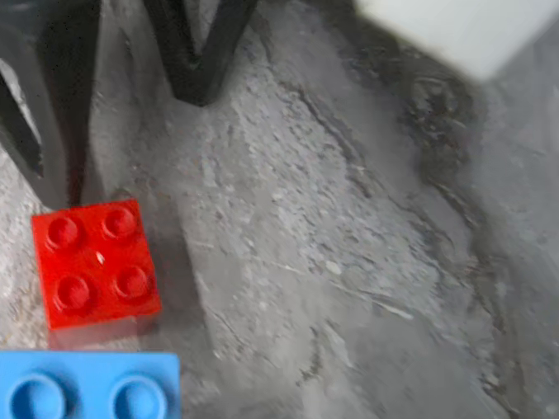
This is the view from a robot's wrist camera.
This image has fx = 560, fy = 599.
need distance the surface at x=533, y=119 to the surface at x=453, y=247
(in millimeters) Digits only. 70
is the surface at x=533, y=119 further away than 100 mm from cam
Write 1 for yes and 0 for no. 1
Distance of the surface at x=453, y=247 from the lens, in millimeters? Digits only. 239
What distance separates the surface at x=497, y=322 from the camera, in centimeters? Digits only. 23.4
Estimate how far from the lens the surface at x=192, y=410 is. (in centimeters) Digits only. 17.9
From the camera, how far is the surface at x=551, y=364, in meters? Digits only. 0.237
